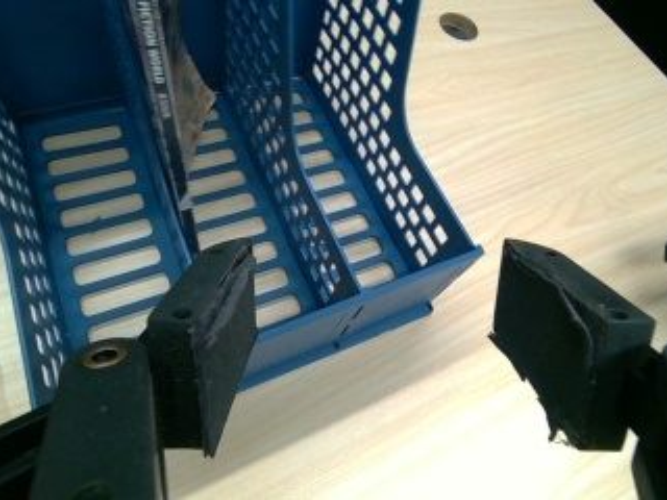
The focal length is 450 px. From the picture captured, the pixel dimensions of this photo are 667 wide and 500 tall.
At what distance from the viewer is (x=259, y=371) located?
0.304m

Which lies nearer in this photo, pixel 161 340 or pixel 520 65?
pixel 161 340

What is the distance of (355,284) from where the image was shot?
0.265m

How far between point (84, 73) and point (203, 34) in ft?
0.316

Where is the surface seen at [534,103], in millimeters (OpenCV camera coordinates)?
(226, -165, 503)

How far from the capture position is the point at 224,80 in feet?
1.315

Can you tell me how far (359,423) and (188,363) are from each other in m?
0.259

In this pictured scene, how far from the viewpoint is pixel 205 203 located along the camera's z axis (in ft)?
1.184

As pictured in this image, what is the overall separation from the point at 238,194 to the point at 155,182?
66mm

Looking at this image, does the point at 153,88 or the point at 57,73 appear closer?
the point at 153,88

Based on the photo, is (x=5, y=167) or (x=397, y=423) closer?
(x=5, y=167)

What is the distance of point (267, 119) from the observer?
0.320m

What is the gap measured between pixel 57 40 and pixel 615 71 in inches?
24.00

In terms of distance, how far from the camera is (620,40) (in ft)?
1.966

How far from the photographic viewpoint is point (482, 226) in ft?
1.341

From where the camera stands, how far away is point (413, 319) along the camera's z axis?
1.143ft

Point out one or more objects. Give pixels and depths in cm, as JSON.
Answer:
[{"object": "magazine", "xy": [161, 94], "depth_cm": 15.8}, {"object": "rack", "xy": [367, 157], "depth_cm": 37.5}]

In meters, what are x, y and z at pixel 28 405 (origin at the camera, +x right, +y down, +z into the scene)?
(-0.187, 0.095, 0.276)
